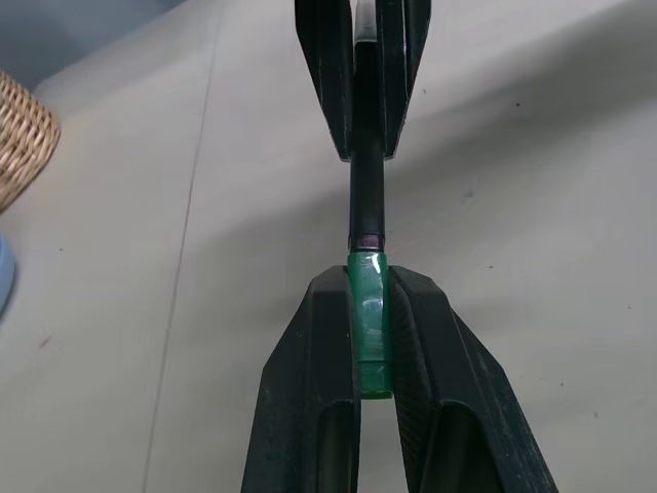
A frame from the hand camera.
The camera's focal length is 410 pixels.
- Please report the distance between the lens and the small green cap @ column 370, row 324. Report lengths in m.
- roughly 0.089m
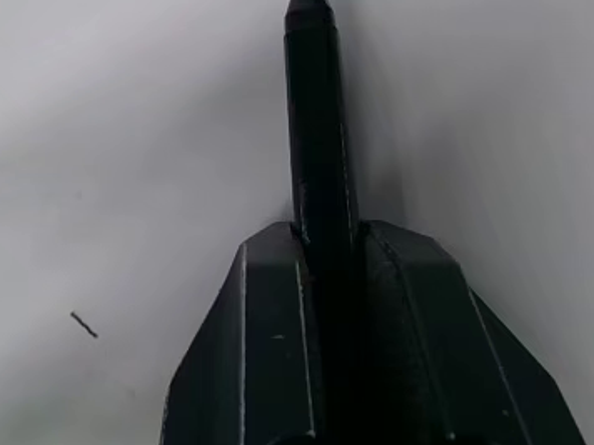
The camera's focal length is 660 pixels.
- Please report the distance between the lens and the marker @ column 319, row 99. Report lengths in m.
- roughly 0.096m
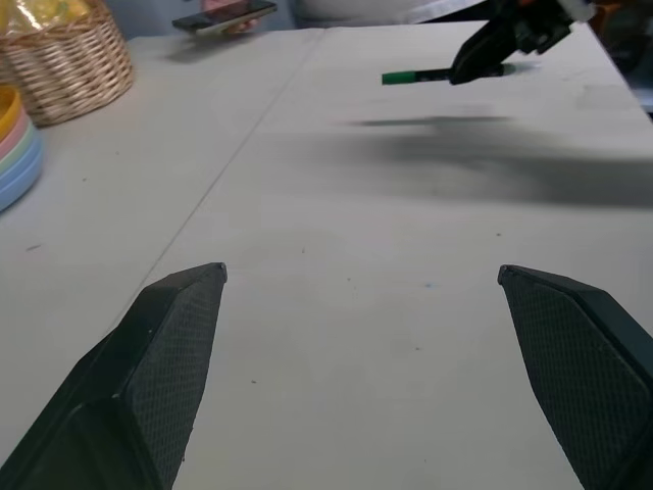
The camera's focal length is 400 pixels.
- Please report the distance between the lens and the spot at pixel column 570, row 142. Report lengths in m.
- roughly 0.334m
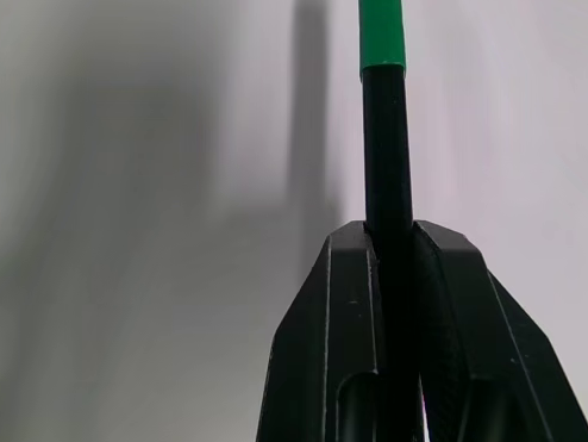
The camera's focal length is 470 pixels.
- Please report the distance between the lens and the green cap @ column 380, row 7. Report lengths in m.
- roughly 0.101m
